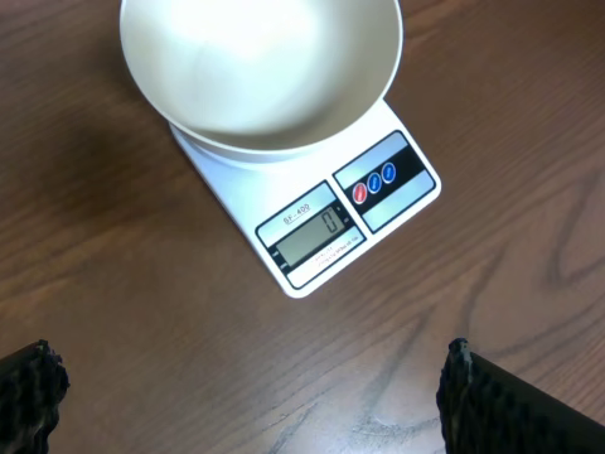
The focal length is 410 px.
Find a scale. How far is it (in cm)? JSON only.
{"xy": [315, 206], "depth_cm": 30.6}
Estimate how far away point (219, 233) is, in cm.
31.7
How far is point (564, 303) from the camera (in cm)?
32.3
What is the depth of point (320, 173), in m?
0.309
